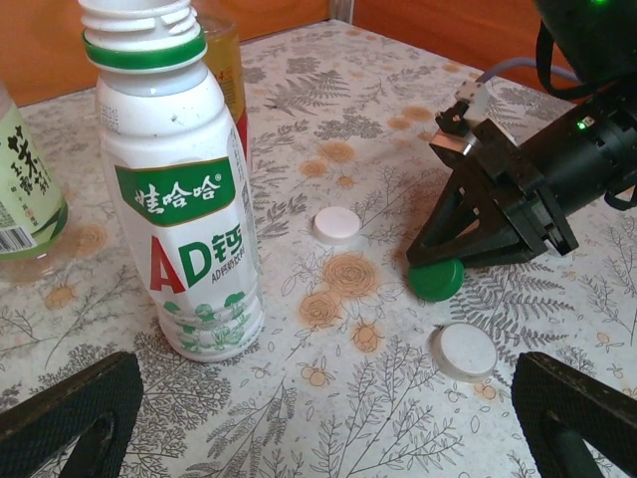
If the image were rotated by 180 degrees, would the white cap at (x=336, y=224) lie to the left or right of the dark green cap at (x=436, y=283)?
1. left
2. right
2
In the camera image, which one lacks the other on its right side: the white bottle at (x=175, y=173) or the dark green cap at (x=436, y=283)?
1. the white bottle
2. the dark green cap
2
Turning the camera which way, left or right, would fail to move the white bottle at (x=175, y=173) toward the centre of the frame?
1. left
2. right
2
